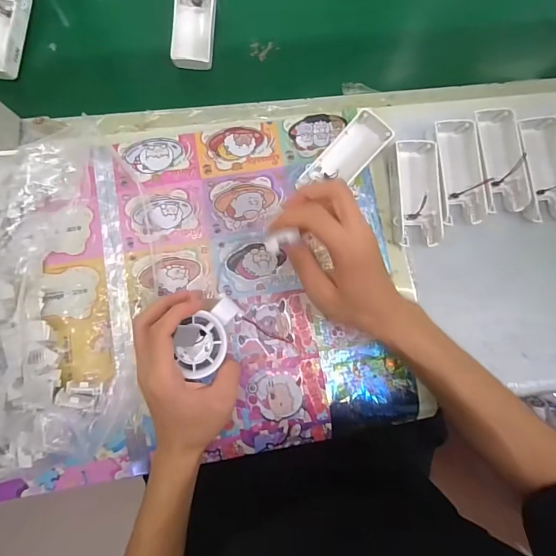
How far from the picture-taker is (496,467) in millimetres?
354

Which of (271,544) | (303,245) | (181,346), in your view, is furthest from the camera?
(271,544)

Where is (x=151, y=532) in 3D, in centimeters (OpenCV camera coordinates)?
(-10.6, 20.7, 32.8)

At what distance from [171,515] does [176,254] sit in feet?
0.75

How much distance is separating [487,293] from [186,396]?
0.32 meters

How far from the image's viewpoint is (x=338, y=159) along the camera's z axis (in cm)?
39.5

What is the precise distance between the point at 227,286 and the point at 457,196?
263 mm

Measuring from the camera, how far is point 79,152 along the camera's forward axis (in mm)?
365

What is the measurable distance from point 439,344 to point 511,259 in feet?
0.48

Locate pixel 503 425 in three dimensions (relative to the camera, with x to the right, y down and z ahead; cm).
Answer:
(18.2, 11.8, 33.4)

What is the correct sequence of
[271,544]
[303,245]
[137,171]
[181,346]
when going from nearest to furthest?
1. [303,245]
2. [181,346]
3. [137,171]
4. [271,544]

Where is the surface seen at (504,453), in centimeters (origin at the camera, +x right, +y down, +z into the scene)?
(18.4, 14.1, 33.8)

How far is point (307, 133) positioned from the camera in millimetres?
405

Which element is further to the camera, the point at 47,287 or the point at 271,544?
the point at 271,544

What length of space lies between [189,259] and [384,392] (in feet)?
0.78

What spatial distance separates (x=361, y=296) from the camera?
11.66 inches

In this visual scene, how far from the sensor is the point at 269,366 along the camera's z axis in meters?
0.39

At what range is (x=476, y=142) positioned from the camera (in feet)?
1.29

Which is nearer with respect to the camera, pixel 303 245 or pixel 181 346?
pixel 303 245

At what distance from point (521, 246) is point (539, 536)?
275 mm

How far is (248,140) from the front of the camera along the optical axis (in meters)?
0.40

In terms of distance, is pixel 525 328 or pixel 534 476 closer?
pixel 534 476

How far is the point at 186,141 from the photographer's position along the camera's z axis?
1.289 ft
